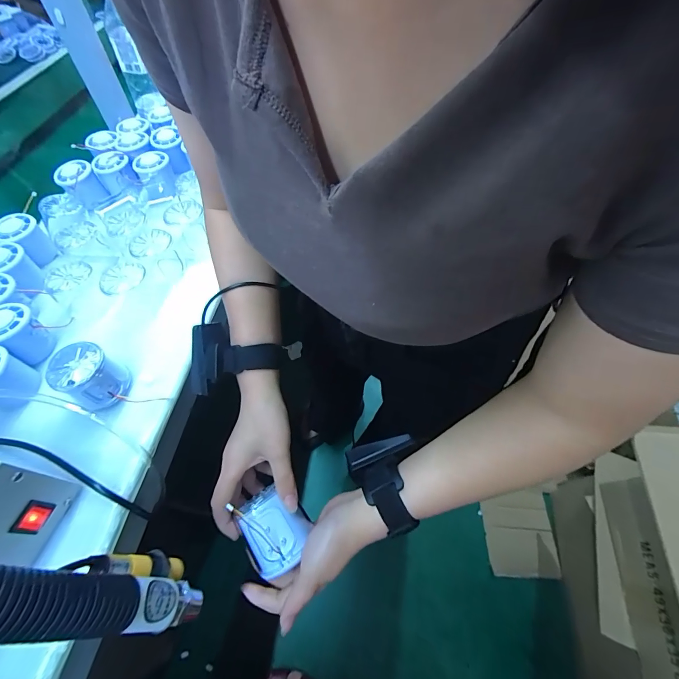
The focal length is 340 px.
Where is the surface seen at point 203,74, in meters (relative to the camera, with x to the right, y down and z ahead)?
(-0.066, -0.129, 0.160)

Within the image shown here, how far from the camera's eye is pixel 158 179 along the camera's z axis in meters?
0.518

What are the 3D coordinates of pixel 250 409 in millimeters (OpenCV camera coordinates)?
(-81, 63, 308)

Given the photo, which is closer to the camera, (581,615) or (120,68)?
(120,68)

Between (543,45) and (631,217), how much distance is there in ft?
0.185

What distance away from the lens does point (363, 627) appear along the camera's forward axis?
0.888 m

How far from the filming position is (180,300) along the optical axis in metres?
0.473

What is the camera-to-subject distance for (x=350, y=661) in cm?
84.8

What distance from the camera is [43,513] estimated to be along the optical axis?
11.46 inches

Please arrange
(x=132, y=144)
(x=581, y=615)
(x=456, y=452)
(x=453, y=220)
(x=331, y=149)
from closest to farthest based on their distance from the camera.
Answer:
(x=453, y=220), (x=331, y=149), (x=456, y=452), (x=132, y=144), (x=581, y=615)

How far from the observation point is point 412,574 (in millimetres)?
952

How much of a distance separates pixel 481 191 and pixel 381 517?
0.250 meters

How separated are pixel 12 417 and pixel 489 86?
1.686ft

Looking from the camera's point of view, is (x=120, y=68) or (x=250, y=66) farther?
(x=120, y=68)

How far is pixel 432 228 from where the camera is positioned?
137 millimetres

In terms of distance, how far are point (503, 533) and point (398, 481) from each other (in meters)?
0.903

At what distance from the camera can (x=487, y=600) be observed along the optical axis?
91.8cm

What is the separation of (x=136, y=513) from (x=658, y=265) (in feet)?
1.423

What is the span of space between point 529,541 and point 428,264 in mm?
1124

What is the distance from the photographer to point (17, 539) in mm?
277

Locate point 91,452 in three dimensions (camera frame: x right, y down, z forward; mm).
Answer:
(-266, 121, 360)

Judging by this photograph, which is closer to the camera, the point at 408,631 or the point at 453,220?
the point at 453,220

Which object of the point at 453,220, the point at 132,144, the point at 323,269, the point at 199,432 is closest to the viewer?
the point at 453,220
